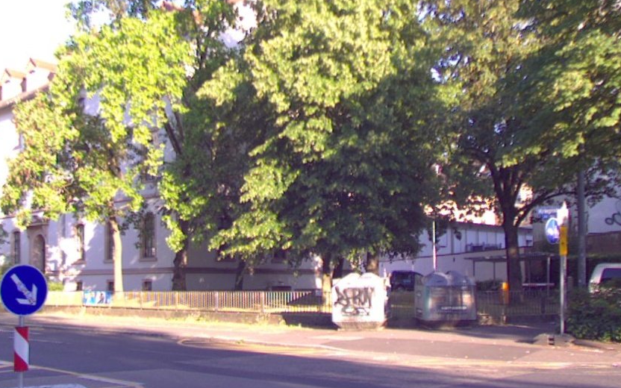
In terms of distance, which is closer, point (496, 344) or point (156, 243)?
point (496, 344)

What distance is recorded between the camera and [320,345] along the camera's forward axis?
19.8 metres

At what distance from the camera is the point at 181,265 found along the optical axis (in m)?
33.1

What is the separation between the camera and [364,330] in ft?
69.8

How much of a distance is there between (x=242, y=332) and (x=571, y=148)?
481 inches

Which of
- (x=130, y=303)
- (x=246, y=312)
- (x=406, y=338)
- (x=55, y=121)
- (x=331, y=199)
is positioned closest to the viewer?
(x=406, y=338)

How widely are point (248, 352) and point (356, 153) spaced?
7.16m

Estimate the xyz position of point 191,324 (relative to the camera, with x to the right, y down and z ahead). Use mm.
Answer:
(-4487, 4742, 27521)

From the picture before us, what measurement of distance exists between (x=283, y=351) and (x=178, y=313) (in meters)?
10.6

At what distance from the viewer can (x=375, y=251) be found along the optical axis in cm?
2540

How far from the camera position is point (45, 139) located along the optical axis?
99.9ft

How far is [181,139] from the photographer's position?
32960 mm

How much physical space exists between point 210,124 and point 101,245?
16.3m

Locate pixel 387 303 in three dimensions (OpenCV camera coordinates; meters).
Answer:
(2.22, 3.09, 21.47)

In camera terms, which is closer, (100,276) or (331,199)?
(331,199)

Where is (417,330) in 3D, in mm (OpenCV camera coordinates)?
(3231, 4006, 22463)

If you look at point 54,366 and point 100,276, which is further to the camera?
point 100,276

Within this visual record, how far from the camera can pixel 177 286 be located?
38.7 m

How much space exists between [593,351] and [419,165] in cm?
1179

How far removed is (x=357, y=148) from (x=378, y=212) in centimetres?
245

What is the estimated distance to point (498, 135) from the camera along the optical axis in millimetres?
23031

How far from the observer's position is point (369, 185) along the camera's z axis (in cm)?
2441

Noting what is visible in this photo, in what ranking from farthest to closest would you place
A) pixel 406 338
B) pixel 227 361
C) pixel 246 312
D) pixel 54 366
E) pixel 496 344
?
pixel 246 312 > pixel 406 338 > pixel 496 344 > pixel 227 361 > pixel 54 366
